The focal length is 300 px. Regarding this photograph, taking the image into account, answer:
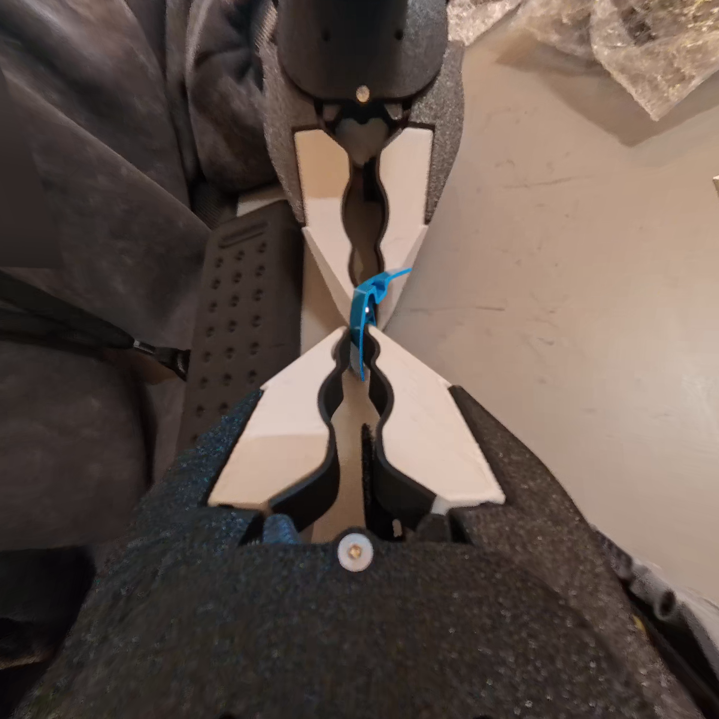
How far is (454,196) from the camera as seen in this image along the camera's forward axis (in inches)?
8.30

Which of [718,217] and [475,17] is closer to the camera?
[718,217]

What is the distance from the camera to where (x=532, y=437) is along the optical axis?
0.155m

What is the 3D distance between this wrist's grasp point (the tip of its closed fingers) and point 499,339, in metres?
0.085

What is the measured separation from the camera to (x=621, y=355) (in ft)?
0.490

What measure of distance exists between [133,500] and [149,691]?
10.54 inches

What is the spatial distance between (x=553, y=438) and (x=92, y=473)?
310 millimetres

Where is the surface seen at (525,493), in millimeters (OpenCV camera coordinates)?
(35, 29, 65)

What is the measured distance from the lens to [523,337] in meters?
0.170

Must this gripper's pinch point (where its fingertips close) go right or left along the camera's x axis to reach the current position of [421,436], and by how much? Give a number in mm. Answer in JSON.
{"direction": "right", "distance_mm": 17}

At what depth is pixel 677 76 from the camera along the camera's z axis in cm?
15.0

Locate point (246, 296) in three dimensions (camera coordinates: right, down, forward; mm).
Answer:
(-88, -49, 236)

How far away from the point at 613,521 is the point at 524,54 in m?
0.304

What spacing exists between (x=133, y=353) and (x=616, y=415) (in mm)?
384

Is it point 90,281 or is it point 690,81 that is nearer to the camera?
point 690,81

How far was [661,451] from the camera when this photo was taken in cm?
13.4

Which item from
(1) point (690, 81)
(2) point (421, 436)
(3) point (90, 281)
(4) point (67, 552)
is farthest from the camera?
(3) point (90, 281)

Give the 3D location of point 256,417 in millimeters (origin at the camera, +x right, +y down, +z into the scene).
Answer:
(-29, 16, 84)

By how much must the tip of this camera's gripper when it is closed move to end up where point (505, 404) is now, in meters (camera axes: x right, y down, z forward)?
(0.081, 0.040, 0.012)

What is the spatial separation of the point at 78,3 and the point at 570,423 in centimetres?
42.5

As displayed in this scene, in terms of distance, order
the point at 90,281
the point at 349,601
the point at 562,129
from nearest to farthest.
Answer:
the point at 349,601 < the point at 562,129 < the point at 90,281

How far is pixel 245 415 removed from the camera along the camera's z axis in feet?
0.278

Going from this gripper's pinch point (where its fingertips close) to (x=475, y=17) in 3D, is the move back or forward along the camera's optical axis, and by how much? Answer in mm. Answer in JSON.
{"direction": "forward", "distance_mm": 80}

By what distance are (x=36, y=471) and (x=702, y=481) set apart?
0.367 m

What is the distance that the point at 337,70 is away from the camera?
13.0 centimetres

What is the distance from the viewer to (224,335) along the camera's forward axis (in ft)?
0.767

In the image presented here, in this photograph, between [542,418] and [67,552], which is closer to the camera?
[542,418]
